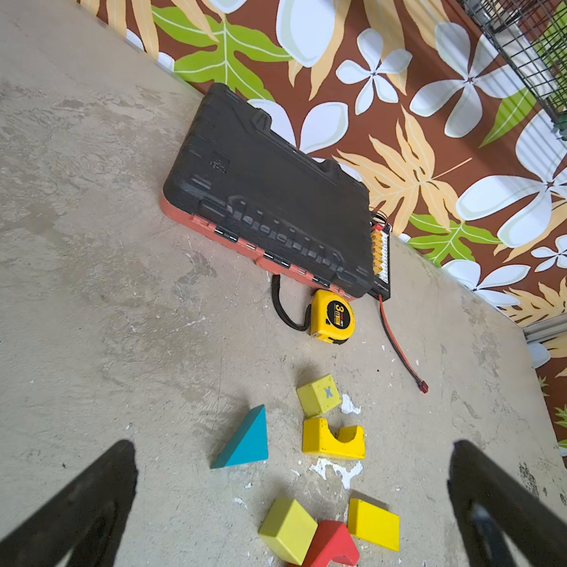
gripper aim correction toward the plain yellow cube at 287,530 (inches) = left: 0 and down: 7
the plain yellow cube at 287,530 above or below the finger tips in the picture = below
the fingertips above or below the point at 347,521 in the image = above
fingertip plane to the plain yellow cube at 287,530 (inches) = 3
